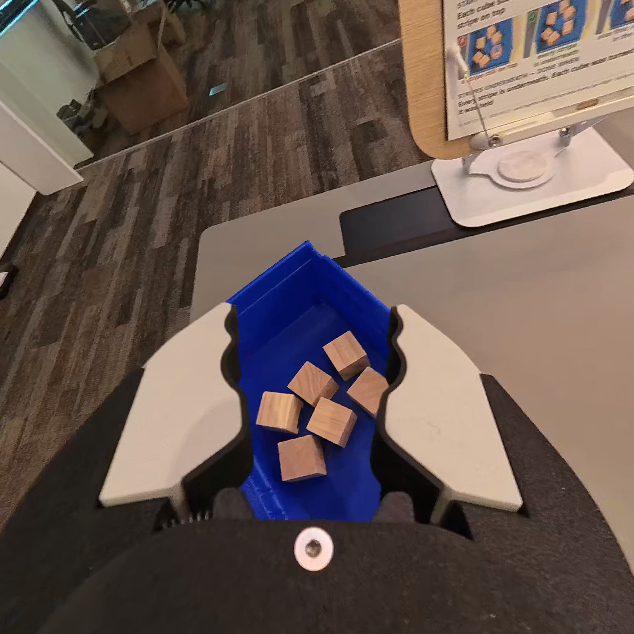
> how far behind point column 257, row 305, depth-wise, is point column 456, row 174 in inches? Roughly is fine.
4
> how far behind point column 571, row 111, depth-wise, is point column 204, row 204 in inches? Roughly is fine.
65
> how far behind point column 623, row 5, depth-wise, is point column 121, row 297 in inches? Roughly is fine.
58
